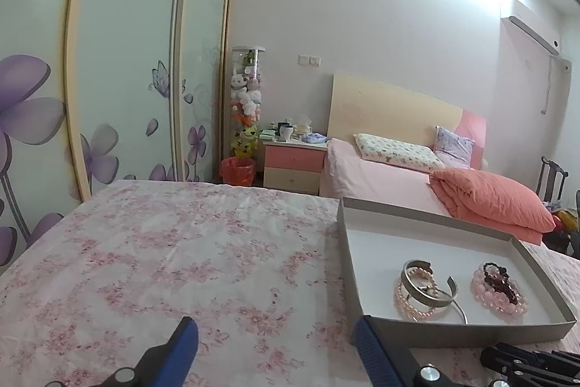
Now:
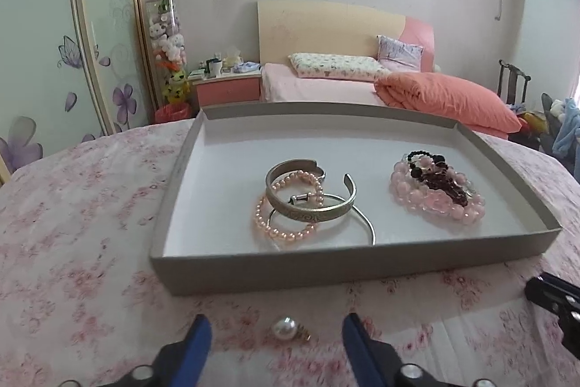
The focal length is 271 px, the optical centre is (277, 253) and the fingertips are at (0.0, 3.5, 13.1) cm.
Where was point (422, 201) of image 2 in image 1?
[491, 300]
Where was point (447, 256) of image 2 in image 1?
[504, 336]
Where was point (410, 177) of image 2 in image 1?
[483, 281]
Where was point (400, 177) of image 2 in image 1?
[478, 281]
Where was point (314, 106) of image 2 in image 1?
[417, 213]
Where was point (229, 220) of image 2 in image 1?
[380, 296]
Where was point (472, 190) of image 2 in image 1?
[520, 293]
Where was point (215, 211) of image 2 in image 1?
[368, 287]
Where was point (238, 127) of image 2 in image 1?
[367, 221]
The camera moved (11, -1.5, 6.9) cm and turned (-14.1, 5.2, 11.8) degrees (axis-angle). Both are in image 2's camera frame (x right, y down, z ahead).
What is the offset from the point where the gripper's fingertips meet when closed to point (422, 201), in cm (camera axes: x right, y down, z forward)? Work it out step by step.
Match in image 1: (491, 300)
Lens distortion: too large to triangulate
Depth: about 19.1 cm
Right of the camera: about 11.5 cm
Down from the camera: about -4.1 cm
Offset = (right, down, depth) - fingertips = (11.5, -4.1, 19.1) - (0.0, 3.5, 13.1) = (11.5, -7.6, 6.0) cm
Would closing now pinch that exact spot? no
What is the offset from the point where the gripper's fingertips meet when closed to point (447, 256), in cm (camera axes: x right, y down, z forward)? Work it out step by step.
Match in image 1: (504, 336)
Lens distortion: too large to triangulate
Depth: about 14.3 cm
Right of the camera: about 10.4 cm
Down from the camera: about 0.2 cm
Offset = (right, down, depth) - fingertips = (10.4, 0.2, 14.3) - (0.0, 3.5, 13.1) = (10.4, -3.3, 1.2) cm
Would closing now pinch that exact spot? no
